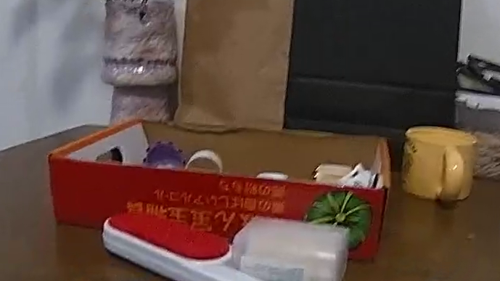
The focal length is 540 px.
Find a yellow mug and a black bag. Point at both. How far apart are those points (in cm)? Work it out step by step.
Yellow mug: at (440, 163), depth ~ 65.3 cm
Black bag: at (374, 43), depth ~ 77.4 cm
Gap in the image plane ~ 18.6 cm
Depth gap = 77.4 - 65.3 = 12.1 cm
Total distance = sqrt(gap in the image plane**2 + depth gap**2) = sqrt(18.6**2 + 12.1**2) = 22.2 cm
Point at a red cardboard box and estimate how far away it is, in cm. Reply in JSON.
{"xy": [215, 206], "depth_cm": 48.3}
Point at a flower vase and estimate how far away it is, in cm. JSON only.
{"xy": [140, 46], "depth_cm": 86.7}
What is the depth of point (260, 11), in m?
0.860
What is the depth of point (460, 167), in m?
0.613
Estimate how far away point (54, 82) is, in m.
1.068
